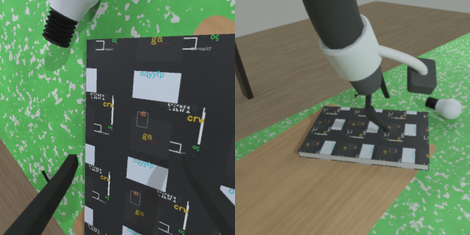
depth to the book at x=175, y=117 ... 13 cm
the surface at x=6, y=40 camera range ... 25 cm
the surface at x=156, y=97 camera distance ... 14 cm
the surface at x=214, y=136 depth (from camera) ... 12 cm
